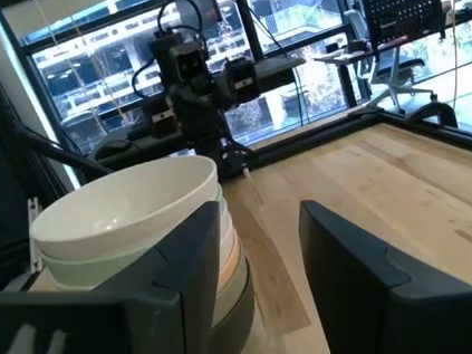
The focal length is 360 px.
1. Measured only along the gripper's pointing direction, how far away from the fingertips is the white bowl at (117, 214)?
20.5 cm
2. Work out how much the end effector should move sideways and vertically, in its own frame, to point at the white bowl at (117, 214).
left 11.7 cm; down 11.9 cm
